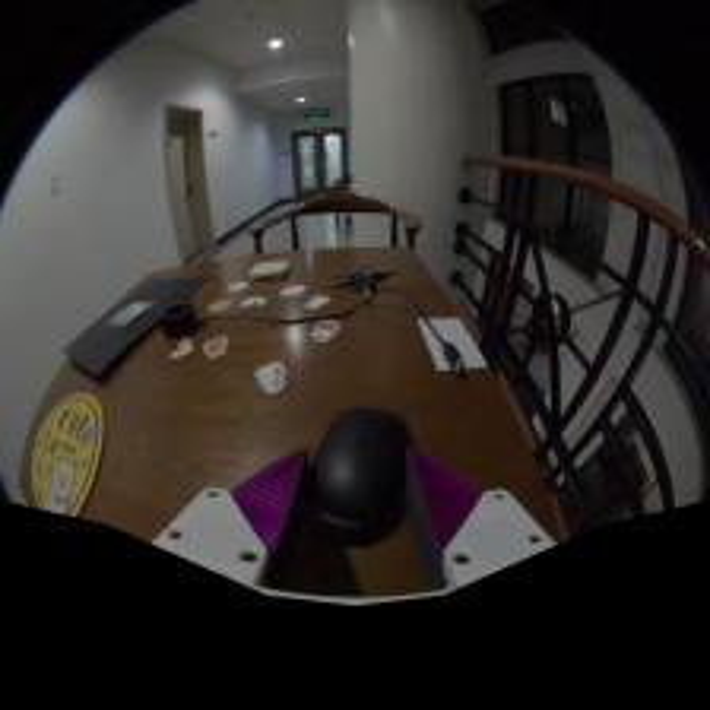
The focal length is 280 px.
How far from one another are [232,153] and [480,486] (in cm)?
490.5

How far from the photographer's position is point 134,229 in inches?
63.53

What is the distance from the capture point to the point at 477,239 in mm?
1177

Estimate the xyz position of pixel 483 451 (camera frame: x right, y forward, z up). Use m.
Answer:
(0.106, 0.202, -0.081)

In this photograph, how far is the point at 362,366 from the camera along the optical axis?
0.945ft

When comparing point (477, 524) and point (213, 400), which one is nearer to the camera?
point (477, 524)

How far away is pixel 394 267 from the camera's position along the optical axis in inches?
19.88

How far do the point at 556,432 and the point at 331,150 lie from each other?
23.024 feet

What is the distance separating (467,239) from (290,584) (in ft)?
5.127

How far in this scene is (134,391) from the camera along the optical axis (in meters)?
0.253

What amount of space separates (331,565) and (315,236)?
4.075m

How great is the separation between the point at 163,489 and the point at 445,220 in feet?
4.933

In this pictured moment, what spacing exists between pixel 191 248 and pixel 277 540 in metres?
3.971

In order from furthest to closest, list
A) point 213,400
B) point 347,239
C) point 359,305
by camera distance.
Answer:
point 347,239, point 359,305, point 213,400

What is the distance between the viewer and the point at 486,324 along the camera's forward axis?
112.5 centimetres

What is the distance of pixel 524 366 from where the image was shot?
35.27 inches

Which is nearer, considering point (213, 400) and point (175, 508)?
point (175, 508)

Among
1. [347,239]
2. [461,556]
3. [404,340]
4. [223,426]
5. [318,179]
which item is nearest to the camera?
[461,556]

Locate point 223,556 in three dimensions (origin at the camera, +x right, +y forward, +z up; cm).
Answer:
(-4.3, 6.3, -6.6)

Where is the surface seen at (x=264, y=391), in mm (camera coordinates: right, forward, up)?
(-89, 261, -37)

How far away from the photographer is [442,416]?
23.4 centimetres

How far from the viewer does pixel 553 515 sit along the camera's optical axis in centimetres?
14.4

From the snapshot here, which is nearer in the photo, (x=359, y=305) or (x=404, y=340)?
(x=404, y=340)
